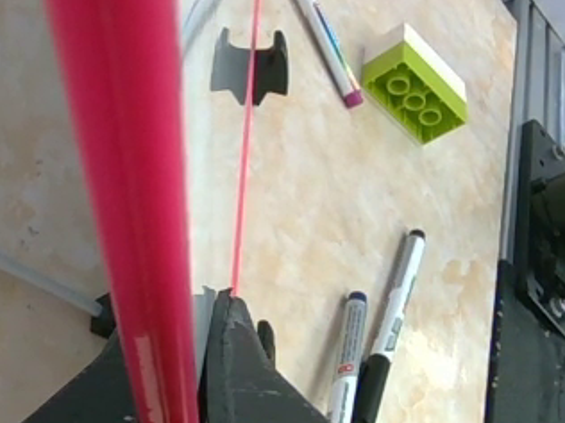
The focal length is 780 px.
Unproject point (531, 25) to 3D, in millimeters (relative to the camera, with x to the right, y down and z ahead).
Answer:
(238, -180, 786)

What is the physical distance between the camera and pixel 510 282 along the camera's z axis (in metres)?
0.52

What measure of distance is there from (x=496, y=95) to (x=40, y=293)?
19.03 inches

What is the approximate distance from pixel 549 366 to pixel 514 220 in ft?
0.34

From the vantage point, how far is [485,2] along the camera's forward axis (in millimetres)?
716

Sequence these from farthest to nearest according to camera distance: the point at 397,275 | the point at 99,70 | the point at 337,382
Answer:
the point at 397,275 > the point at 337,382 > the point at 99,70

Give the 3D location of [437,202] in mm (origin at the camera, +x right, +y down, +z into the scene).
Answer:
(94, -5, 498)

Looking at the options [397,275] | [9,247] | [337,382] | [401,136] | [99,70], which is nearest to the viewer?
[99,70]

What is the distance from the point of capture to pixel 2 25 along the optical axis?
0.927ft

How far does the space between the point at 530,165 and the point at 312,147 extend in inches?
10.18

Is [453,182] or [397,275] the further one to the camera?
[453,182]

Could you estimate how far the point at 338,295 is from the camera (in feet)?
1.25

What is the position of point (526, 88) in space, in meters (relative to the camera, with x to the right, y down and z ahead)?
(0.208, -0.107, 0.703)

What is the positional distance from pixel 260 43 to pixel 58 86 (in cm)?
14.7

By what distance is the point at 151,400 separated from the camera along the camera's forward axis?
77mm

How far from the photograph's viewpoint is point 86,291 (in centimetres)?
26.5

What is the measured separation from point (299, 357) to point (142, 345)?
0.911 ft

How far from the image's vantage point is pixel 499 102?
2.128ft

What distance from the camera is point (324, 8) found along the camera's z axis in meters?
0.49

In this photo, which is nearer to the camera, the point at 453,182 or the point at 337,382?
the point at 337,382

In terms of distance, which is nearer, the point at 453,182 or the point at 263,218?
the point at 263,218

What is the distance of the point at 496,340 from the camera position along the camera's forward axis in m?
0.48

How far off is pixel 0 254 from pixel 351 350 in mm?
174
